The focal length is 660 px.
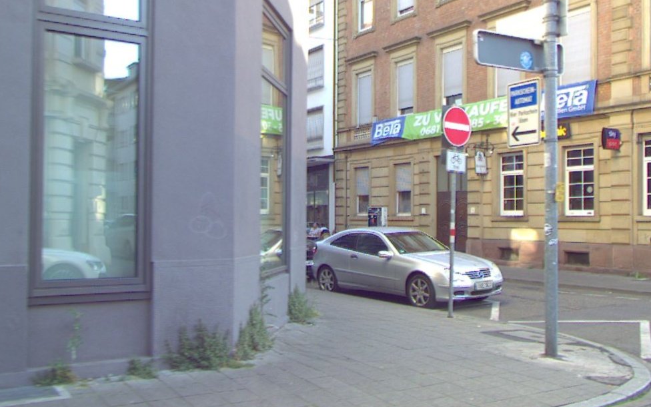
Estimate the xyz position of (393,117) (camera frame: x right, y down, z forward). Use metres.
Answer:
(2.62, -3.23, 26.04)

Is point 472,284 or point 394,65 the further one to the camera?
point 394,65

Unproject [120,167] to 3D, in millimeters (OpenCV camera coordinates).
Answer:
(-1999, -341, 6254)

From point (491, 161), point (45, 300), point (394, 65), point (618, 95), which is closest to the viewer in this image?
point (45, 300)

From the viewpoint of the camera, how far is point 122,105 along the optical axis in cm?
623

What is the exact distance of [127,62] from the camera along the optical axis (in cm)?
627

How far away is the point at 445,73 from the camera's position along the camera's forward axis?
963 inches

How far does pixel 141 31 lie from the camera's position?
19.4 feet

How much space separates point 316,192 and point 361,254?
17.8m

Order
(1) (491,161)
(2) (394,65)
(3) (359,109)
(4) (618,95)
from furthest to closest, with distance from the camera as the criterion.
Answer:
(3) (359,109), (2) (394,65), (1) (491,161), (4) (618,95)

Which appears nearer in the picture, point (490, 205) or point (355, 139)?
point (490, 205)

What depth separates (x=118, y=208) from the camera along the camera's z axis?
6.24 metres

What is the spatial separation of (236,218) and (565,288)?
10610 mm

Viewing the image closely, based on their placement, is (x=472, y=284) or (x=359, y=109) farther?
(x=359, y=109)

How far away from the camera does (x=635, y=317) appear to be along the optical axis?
10.3m

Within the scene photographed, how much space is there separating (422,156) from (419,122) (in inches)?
49.0

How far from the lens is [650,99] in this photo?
17704 mm

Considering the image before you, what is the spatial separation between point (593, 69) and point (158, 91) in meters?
16.5

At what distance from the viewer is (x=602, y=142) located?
18276 mm

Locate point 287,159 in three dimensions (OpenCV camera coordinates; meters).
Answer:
(-0.54, -0.58, 8.96)

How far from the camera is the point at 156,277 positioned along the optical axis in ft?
19.7

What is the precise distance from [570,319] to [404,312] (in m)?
2.47

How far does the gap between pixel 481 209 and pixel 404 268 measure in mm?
11002
